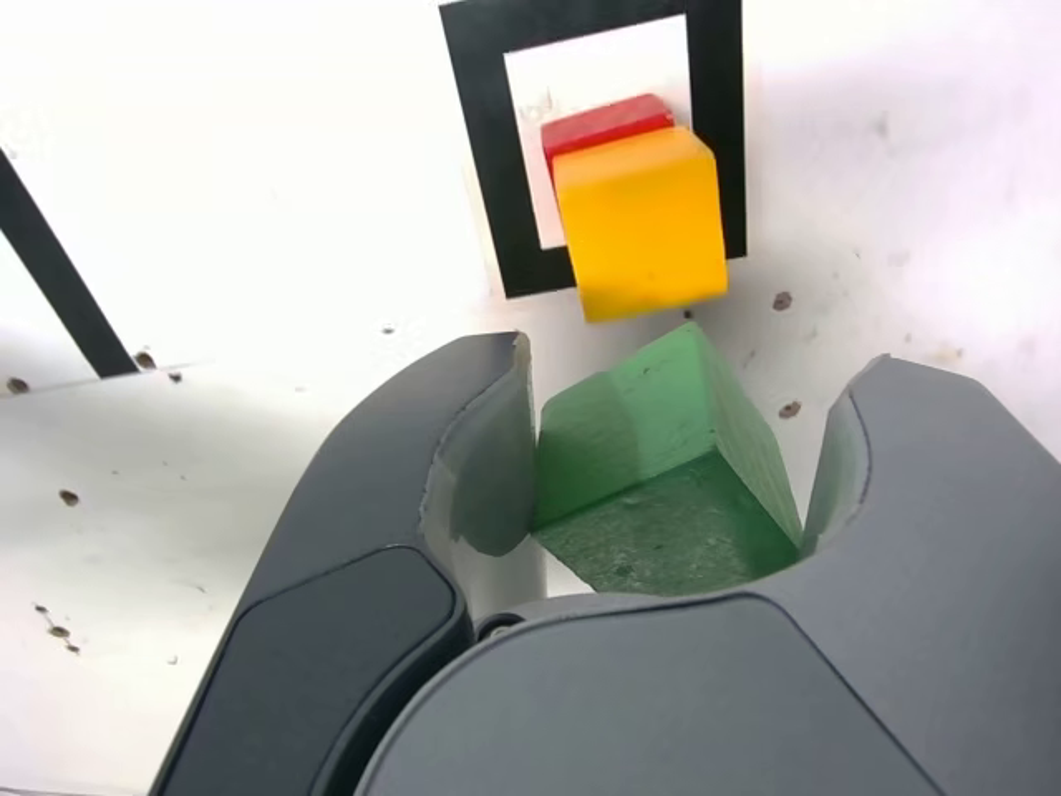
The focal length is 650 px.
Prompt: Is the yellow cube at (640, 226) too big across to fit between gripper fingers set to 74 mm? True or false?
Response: False

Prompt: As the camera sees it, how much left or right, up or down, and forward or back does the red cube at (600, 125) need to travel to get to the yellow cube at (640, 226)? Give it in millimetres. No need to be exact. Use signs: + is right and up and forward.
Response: [+6, -41, -36]

